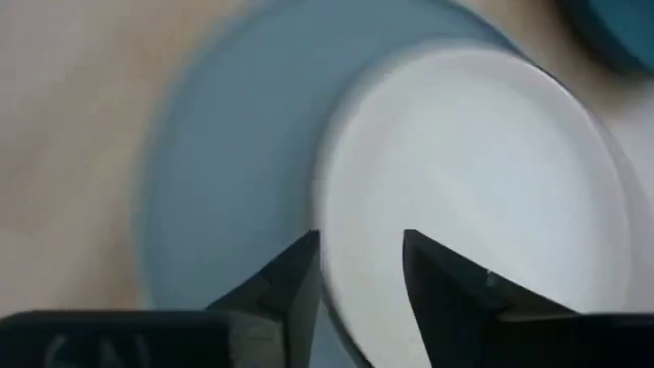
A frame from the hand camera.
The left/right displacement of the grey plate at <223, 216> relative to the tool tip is 5.8 cm left.
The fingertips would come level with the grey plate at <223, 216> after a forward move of 3.9 cm.
